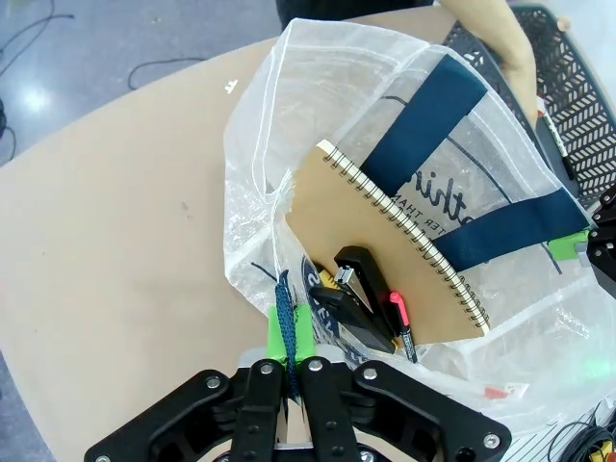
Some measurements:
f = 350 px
The distance between the lens and the surface at (500, 157) is 18.8 cm.
Depth comparison of the surface at (164, 267) and the surface at (201, 57): the farther is the surface at (201, 57).
The straight-line distance between the surface at (213, 254) and the surface at (246, 44) is 135.0 cm.
Comparing the surface at (246, 44) with the surface at (348, 383), the object at greater depth is the surface at (246, 44).
Relative to the camera, the surface at (213, 254) sits at a depth of 36.6 cm.
